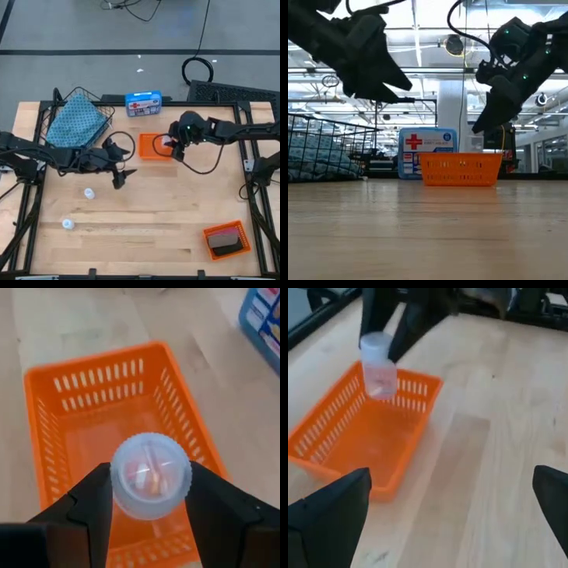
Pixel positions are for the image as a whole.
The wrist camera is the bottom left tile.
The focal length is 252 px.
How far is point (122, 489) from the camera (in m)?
0.088
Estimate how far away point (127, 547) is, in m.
0.182
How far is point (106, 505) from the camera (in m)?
0.082
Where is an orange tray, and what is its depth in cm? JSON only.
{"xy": [105, 412], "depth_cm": 23.2}
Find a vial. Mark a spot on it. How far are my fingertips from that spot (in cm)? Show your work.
Where the fingertips would meet: at (146, 472), depth ≈ 10.9 cm
Vial: at (149, 477), depth ≈ 8.8 cm
Ahead = object depth - fingertip depth = 8.8 - 10.9 = -2.1 cm
Right of the fingertips ≈ -0.1 cm
Down from the fingertips ≈ -0.2 cm
Straight-line distance = √(ahead² + right² + down²) = √((-2.1)² + (-0.1)² + (-0.2)²) = 2.1 cm
